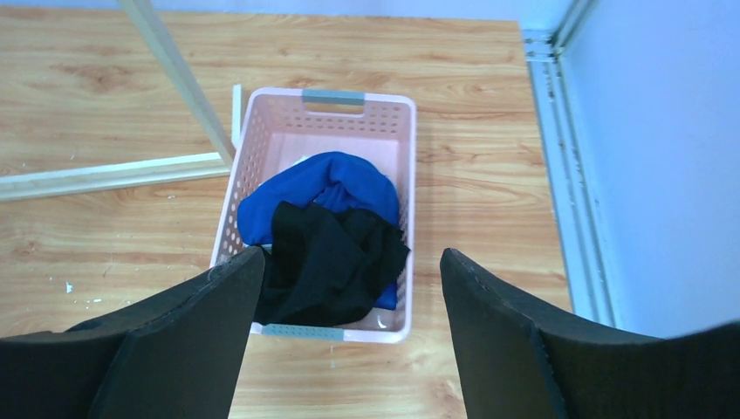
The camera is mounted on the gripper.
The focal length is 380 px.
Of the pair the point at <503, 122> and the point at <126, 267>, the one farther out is the point at <503, 122>.
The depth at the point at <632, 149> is 499 mm.
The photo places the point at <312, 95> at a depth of 473 mm.
